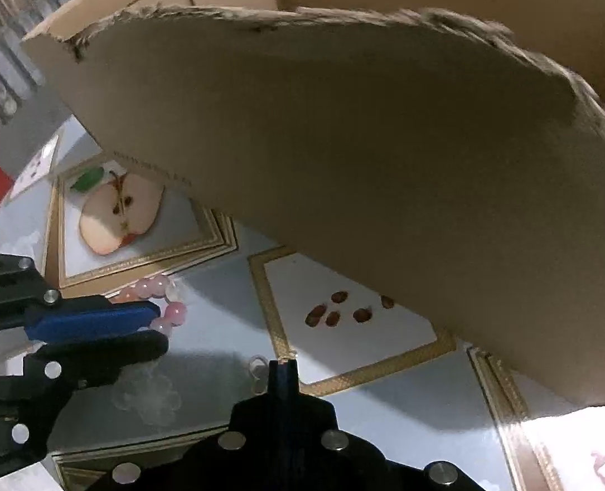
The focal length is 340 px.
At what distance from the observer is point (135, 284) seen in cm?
15.6

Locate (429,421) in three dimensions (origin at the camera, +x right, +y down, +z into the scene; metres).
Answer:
(0.047, 0.062, 0.107)

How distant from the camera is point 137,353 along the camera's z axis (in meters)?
0.120

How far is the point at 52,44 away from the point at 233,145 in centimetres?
8.9

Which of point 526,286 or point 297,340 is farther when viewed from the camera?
point 297,340

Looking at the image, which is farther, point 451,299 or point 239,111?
point 451,299

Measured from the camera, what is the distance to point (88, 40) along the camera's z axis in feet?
0.256

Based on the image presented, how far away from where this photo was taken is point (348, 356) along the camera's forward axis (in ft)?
0.406

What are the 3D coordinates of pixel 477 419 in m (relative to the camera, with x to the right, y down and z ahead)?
(0.067, 0.062, 0.104)

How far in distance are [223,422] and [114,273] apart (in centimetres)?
9.9

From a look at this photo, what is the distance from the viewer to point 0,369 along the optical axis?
0.475 feet

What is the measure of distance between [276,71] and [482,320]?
0.092 meters

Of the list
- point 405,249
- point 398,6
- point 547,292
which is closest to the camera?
point 547,292

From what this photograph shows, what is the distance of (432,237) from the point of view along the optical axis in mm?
80

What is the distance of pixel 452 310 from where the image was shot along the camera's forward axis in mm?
106

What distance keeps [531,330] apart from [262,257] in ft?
0.364

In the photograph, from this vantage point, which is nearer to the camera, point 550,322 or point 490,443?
point 550,322

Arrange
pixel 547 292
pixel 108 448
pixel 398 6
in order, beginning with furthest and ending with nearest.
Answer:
pixel 398 6 > pixel 108 448 > pixel 547 292

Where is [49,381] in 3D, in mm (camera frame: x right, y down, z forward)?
(-89, 45, 89)

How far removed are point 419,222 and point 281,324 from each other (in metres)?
0.077

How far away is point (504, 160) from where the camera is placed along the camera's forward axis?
47mm

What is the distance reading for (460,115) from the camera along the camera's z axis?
46 millimetres

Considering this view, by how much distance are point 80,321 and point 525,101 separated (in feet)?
0.499
